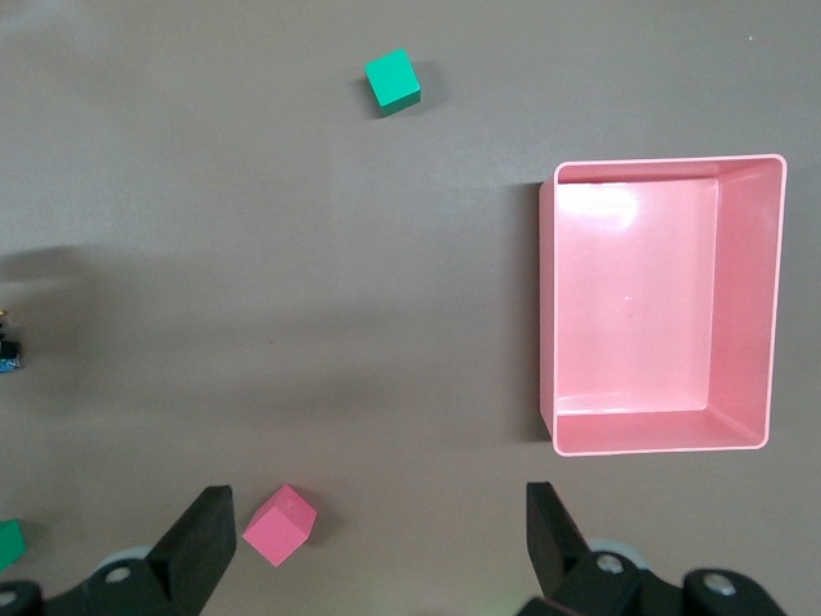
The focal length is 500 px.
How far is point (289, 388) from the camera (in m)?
0.653
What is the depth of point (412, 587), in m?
0.696
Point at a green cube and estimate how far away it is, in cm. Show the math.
Pixel: (391, 76)
Edges: (383, 57), (405, 107)
Span in pixels = sqrt((405 - 383)^2 + (107 - 57)^2) = 55 px
Real span ≈ 5.9 cm
Depth = focal length * real span / span in pixels = 500 * 5.9 / 55 = 53.6 cm
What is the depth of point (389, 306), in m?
0.635
